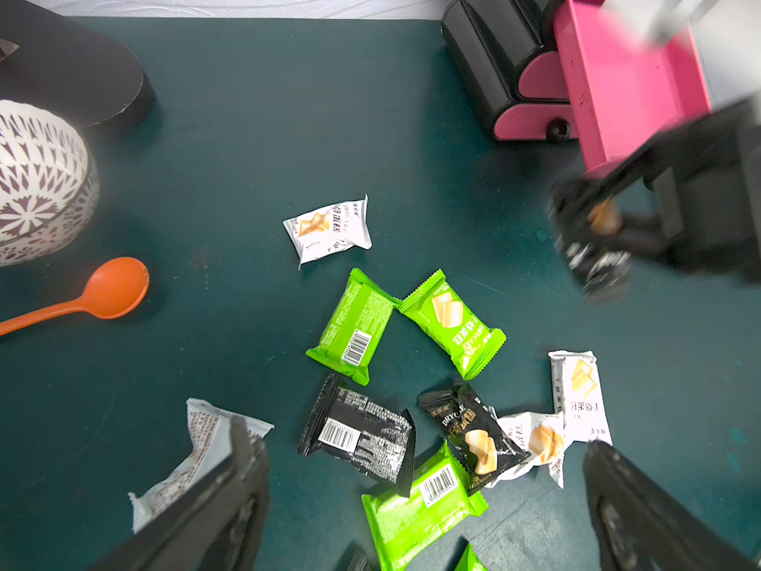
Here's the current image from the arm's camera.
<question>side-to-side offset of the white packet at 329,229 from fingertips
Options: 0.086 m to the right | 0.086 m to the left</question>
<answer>0.086 m to the left</answer>
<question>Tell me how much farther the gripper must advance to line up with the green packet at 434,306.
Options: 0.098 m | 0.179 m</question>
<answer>0.179 m</answer>
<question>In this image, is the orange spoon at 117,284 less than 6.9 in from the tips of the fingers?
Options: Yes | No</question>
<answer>No</answer>
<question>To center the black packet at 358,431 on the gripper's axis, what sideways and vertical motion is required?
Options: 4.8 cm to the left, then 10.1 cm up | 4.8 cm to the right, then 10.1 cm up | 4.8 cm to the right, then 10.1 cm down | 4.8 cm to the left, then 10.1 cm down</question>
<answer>4.8 cm to the left, then 10.1 cm down</answer>
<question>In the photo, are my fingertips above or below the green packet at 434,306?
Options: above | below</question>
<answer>below</answer>
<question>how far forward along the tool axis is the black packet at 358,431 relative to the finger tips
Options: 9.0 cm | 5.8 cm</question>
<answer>9.0 cm</answer>
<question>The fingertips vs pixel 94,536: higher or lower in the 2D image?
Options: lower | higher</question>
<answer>higher</answer>
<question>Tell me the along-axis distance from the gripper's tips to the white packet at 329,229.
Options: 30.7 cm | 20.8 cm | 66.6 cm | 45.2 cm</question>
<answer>20.8 cm</answer>
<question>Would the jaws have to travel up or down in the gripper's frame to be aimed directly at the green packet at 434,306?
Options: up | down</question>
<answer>down</answer>
